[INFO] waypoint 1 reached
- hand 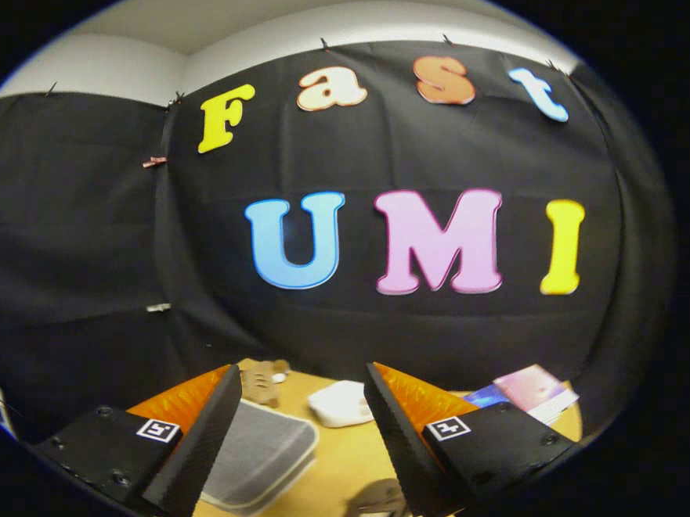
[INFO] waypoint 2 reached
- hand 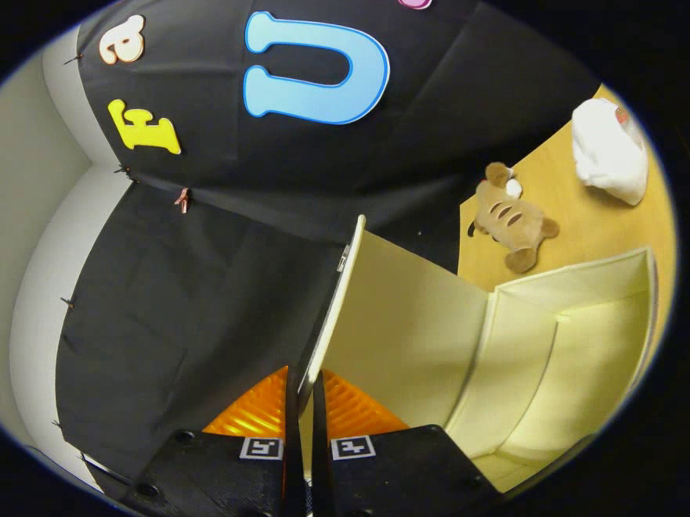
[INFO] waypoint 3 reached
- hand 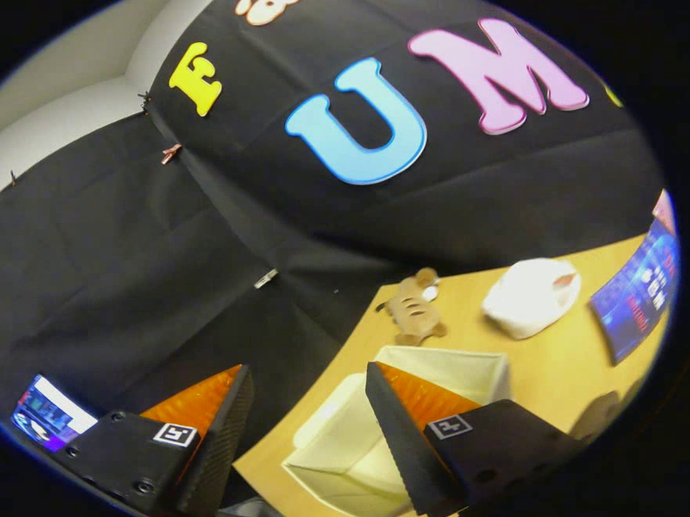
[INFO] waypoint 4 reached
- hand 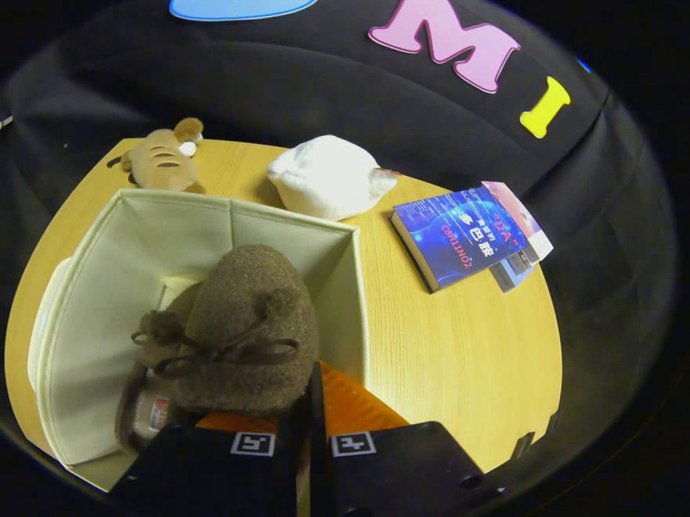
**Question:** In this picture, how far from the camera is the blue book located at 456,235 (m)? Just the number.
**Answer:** 0.422

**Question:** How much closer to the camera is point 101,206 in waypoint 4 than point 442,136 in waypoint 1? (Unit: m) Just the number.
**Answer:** 0.355

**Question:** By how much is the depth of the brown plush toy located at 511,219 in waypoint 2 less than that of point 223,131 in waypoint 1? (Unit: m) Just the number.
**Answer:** 0.466

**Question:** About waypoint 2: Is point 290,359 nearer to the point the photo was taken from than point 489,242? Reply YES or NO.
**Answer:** NO

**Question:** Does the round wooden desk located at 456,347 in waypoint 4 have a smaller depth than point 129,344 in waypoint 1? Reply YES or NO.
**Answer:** YES

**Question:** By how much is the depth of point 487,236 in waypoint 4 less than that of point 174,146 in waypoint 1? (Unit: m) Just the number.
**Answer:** 0.514

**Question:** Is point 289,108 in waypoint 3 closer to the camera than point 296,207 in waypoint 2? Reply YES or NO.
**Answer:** YES

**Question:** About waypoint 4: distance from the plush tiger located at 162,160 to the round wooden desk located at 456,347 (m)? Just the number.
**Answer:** 0.575

